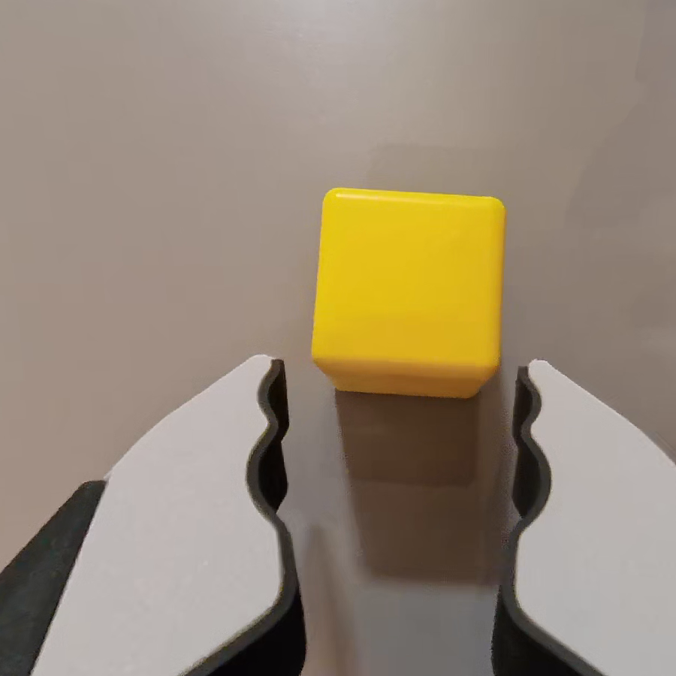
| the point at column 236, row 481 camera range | 9 centimeters. |
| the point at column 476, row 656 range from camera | 15 centimeters. |
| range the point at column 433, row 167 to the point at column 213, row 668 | 15 centimeters. |
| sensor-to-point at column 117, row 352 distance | 18 centimeters. |
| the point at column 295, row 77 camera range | 20 centimeters. |
